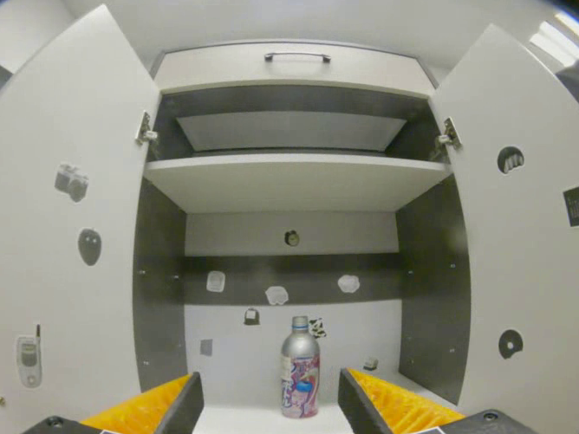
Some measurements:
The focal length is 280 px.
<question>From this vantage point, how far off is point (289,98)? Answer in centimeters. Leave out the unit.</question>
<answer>42.9</answer>
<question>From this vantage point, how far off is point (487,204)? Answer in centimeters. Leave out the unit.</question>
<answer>28.7</answer>
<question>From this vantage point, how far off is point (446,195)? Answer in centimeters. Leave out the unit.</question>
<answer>39.8</answer>
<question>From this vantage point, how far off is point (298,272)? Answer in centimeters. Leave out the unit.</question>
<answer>54.4</answer>
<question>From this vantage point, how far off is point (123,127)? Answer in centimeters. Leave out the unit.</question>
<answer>27.1</answer>
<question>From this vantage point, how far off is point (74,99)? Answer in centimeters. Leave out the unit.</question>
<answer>17.2</answer>
